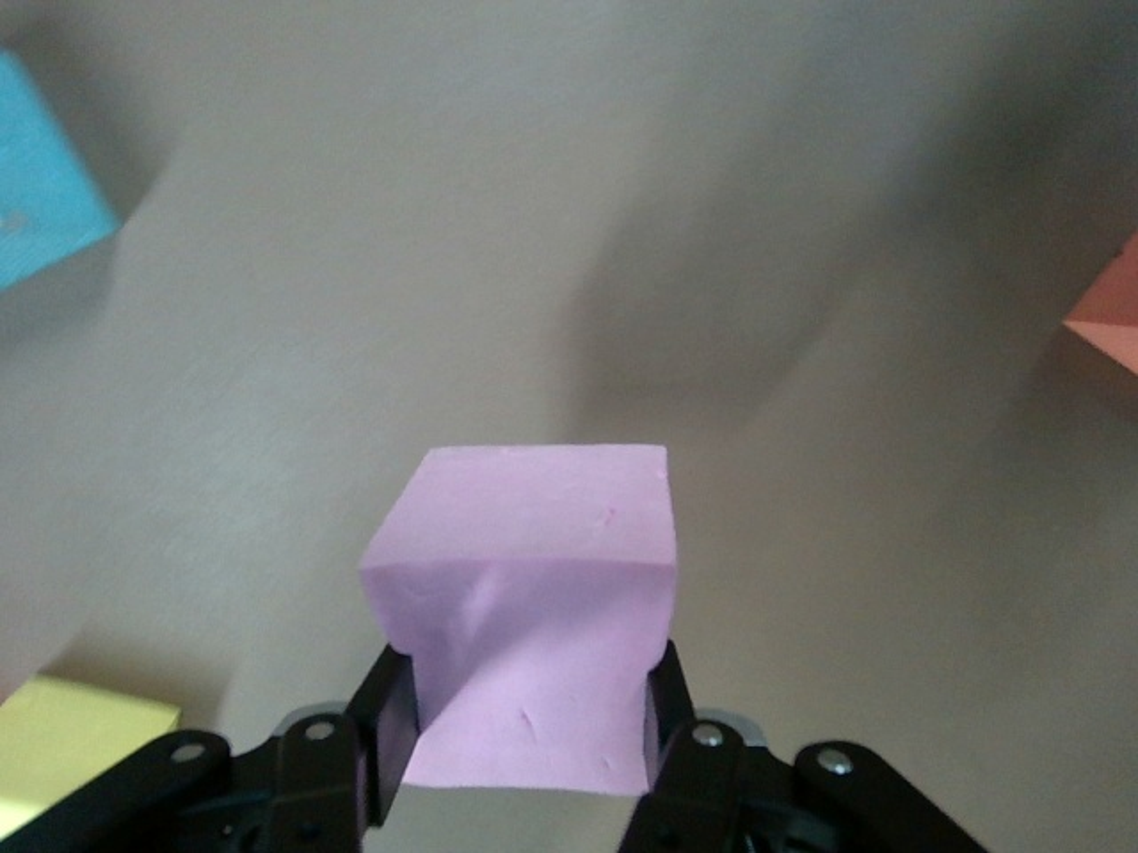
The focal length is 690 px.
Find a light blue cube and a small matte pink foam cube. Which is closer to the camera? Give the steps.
Light blue cube: at (54, 208), depth ~ 22.6 cm
Small matte pink foam cube: at (520, 567), depth ~ 13.1 cm
Depths: 13.1 < 22.6
Answer: small matte pink foam cube
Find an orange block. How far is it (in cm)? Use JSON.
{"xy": [1105, 315], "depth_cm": 25.2}
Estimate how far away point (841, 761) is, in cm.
10.6
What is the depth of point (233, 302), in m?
0.258
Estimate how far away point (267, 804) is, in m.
0.096
